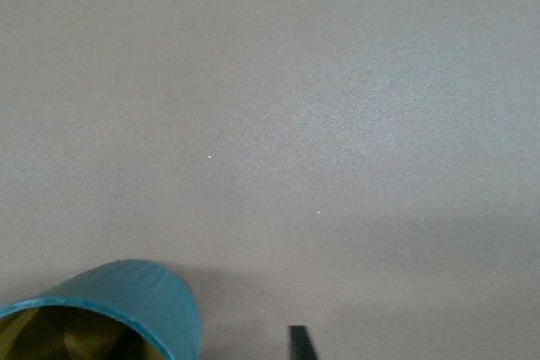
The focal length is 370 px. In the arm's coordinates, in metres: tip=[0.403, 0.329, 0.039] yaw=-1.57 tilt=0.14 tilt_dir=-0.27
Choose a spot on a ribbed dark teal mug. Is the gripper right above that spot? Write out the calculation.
Ribbed dark teal mug: at (40, 340)
Where the gripper would land: (218, 316)
Error right in the picture ~ -0.080 m
Error up in the picture ~ -0.001 m
Picture right, in the arm's axes = (cos(yaw), sin(yaw)) = (cos(-1.57), sin(-1.57)) = (0.001, -1.000)
Picture up, in the arm's axes = (-sin(yaw), cos(yaw)) = (1.000, 0.001)
Move = error right * picture right + error up * picture up = -0.080 * (0.001, -1.000) + (-0.001) * (1.000, 0.001) = (-0.001, 0.080) m
Target = tip + move = (0.403, 0.329) + (-0.001, 0.080) = (0.402, 0.409) m
Length of the move = sqrt((-0.001)**2 + 0.080**2) = 0.080 m
Lined up (within 0.02 m)? 0.080 >= 0.02, so no
